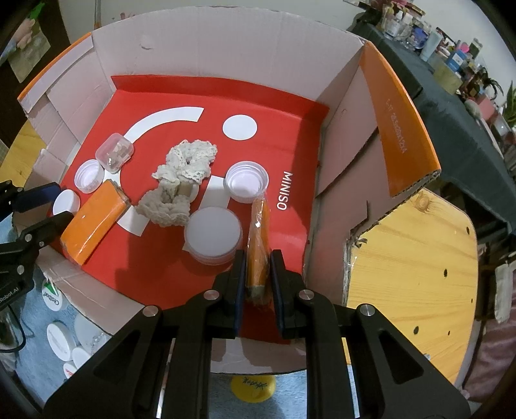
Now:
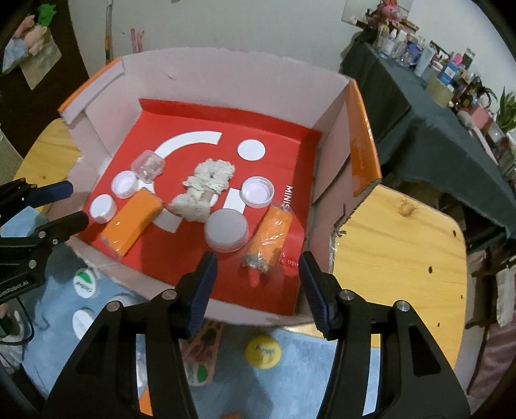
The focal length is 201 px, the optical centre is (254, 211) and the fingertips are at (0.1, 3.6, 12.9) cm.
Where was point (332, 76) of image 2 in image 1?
[343, 36]
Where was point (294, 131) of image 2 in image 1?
[294, 104]
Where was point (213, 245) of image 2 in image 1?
[196, 255]
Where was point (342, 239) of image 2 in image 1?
[359, 249]
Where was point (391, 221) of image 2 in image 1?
[405, 218]
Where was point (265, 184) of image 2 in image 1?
[257, 171]
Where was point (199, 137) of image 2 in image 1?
[177, 114]
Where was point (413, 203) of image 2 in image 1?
[429, 196]
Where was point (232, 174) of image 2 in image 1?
[214, 156]
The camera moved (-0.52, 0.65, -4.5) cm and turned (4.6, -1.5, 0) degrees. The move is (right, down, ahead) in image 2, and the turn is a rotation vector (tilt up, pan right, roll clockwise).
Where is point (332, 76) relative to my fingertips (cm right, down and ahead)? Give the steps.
Match in image 1: (343, 36)
Lens distortion: too large to triangulate
Depth ≈ 14.0 cm
Right of the camera ≈ 7.1 cm
Down from the camera ≈ -12.1 cm
Offset = (right, down, depth) - fingertips = (7.1, -12.1, 14.0) - (0.1, 3.6, 12.9) = (7.0, -15.7, 1.1) cm
Between the fingers? no
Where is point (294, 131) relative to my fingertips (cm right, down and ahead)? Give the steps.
Match in image 1: (294, 104)
Lens distortion: too large to triangulate
Depth ≈ 21.4 cm
Right of the camera ≈ 4.7 cm
Down from the camera ≈ -9.1 cm
Offset = (right, down, depth) - fingertips = (4.7, -9.1, 21.4) - (0.1, 3.6, 12.9) = (4.6, -12.7, 8.5) cm
Between the fingers? no
